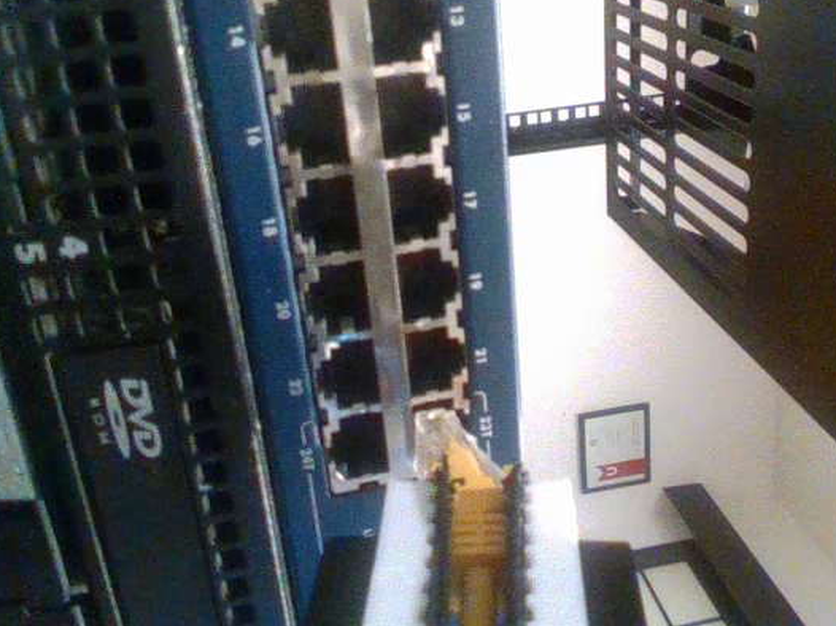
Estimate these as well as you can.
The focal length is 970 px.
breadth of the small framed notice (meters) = 0.30
